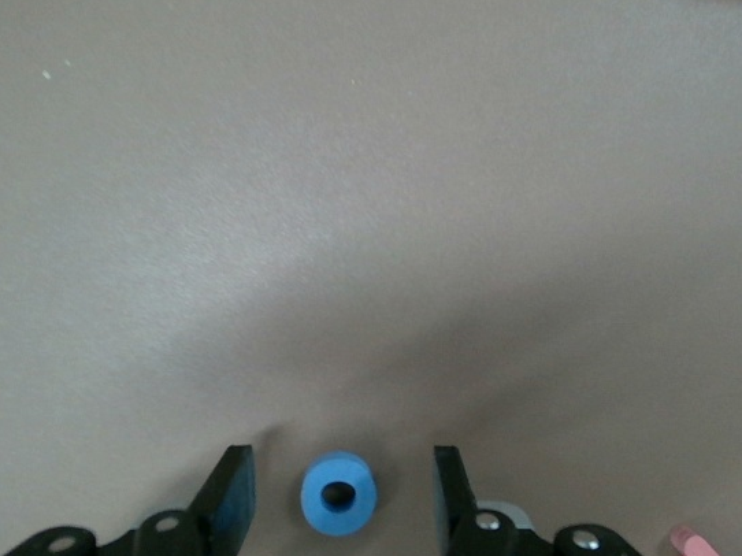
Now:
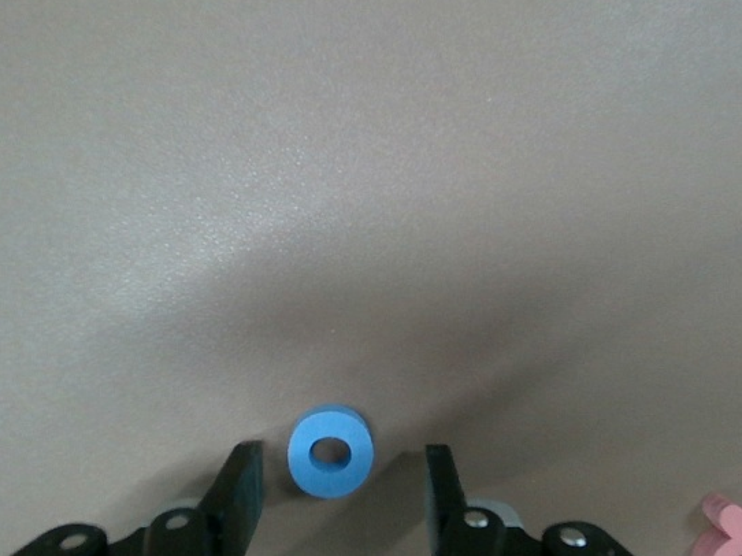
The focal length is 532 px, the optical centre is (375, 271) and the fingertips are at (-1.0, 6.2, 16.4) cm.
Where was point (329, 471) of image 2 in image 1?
[337, 511]
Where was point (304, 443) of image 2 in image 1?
[315, 486]
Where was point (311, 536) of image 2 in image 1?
out of view
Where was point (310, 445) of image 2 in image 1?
[320, 489]
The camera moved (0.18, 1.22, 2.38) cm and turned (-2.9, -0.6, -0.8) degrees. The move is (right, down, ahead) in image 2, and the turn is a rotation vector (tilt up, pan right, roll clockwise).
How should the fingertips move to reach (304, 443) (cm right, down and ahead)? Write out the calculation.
In image 1: (315, 486)
Lens distortion: small
With the camera's turn undone = (315, 486) rotated by (2.9, 0.6, 0.8) degrees = (319, 454)
Shift in x = 319 - 304 = 15 px
Pixels from centre = 319 - 375 = -56 px
Depth = (focal length · move right - pixels from centre · move ahead) / shift = (532 · 0.18 - (-56) · 2.38) / 15 = (95.76 - (-133.28)) / 15 = 229.04 / 15 = 15.3 cm
Right of the camera = (x - centre x) · depth / focal length = (304 - 375) · 15.3 / 532 = -2.0 cm
Down from the camera = (y - centre y) · depth / focal length = (443 - 271) · 15.3 / 532 = 4.9 cm
Offset = (right, down, depth) - fingertips = (-2.0, 4.9, 15.3) - (-1.0, 6.2, 16.4) = (-1.0, -1.3, -1.1) cm
Is that point where the fingertips would close? maybe
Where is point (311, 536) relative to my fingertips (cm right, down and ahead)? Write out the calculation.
In image 1: out of view, so can't triangulate
Depth ≈ 15.7 cm
Right of the camera = (x - centre x) · depth / focal length = (311 - 375) · 15.7 / 532 = -1.9 cm
Down from the camera = (y - centre y) · depth / focal length = (536 - 271) · 15.7 / 532 = 7.8 cm
Offset = (right, down, depth) - fingertips = (-1.9, 7.8, 15.7) - (-1.0, 6.2, 16.4) = (-0.9, 1.6, -0.7) cm
Is that point where the fingertips would close? maybe
